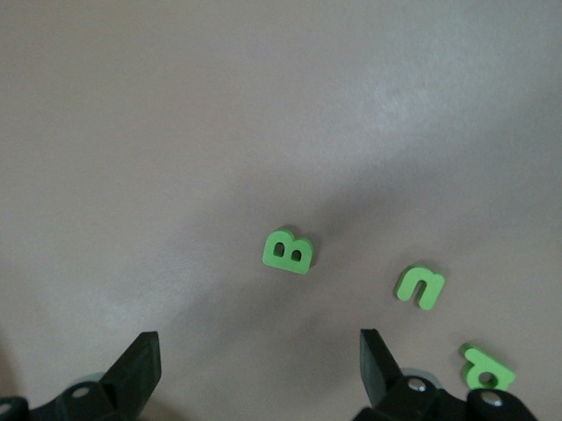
Prompt: Does the small green foam letter at pixel (285, 253) surpass 20 mm in width?
Response: Yes.

Prompt: Where along the depth axis is the small green foam letter at pixel (285, 253), counting from the camera (mm)? No need to be exact. Digits only.
Response: 226

